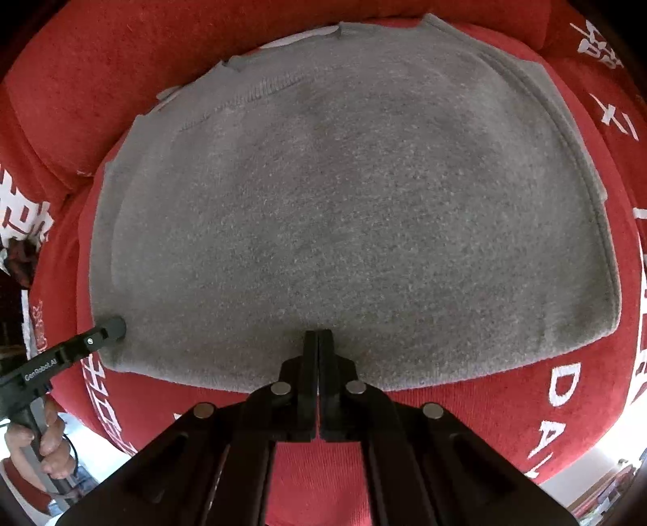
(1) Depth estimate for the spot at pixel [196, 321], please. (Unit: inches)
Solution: 5.6 in
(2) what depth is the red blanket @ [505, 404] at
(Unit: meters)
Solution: 0.098 m
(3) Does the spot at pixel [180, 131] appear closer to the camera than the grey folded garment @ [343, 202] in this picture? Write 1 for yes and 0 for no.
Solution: 0
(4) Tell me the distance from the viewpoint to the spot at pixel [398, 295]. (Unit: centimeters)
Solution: 11.1 cm
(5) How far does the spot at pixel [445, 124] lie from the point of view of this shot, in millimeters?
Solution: 110 mm
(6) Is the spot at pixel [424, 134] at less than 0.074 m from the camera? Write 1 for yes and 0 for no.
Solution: 0
